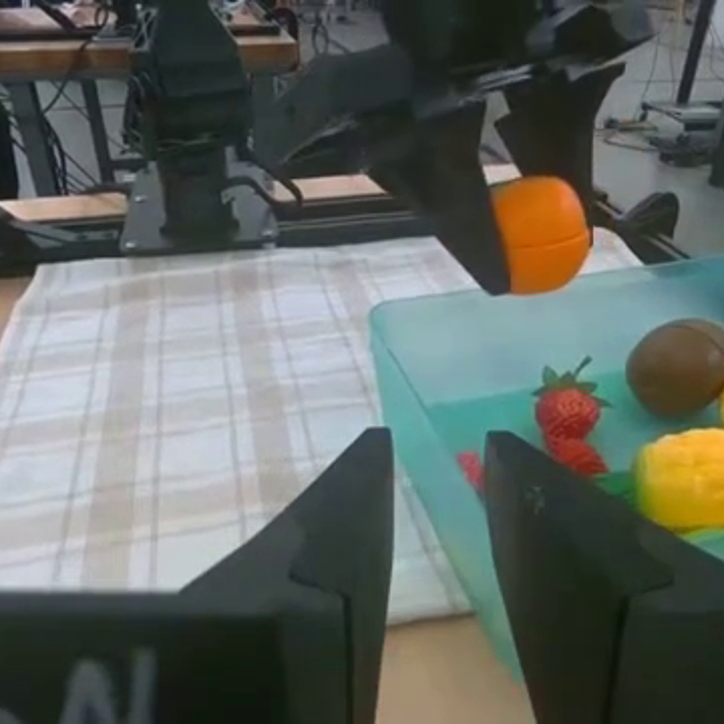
<question>What's the distance to the orange ribbed toy fruit from the camera position? Measure in inches. Round it. Write numbers in words.</question>
<answer>Ten inches.</answer>
<question>distance camera the teal tupperware
Measure in inches. Round it. Write numbers in words.</question>
<answer>Fourteen inches.</answer>
